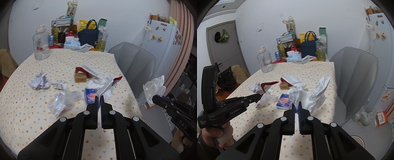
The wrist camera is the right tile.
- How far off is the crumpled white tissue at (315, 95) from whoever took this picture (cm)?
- About 12.2 centimetres
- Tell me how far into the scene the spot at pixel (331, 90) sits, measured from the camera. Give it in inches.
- About 12.3 inches
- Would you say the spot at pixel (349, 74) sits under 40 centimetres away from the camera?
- No
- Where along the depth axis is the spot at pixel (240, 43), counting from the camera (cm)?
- About 131.7 centimetres
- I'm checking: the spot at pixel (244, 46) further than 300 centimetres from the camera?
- No
